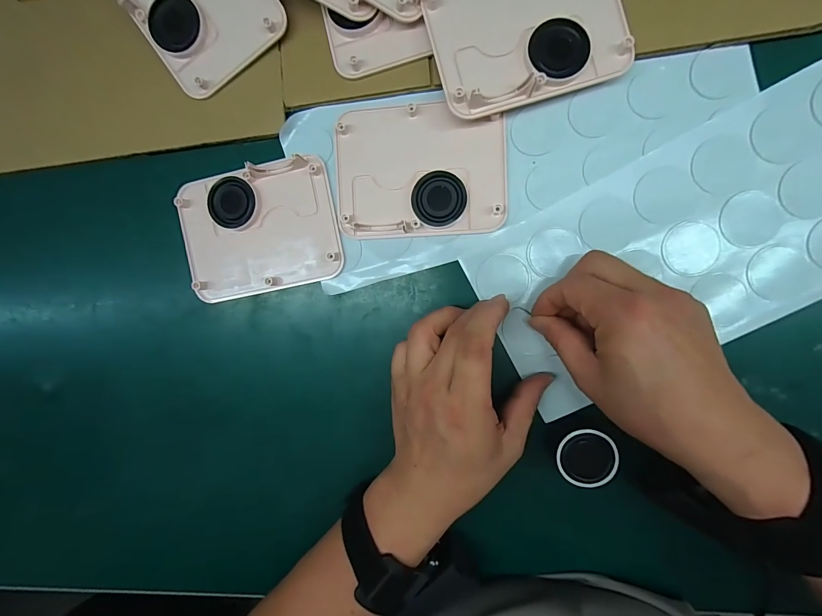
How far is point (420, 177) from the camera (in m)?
0.266
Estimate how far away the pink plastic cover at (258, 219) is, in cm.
28.5
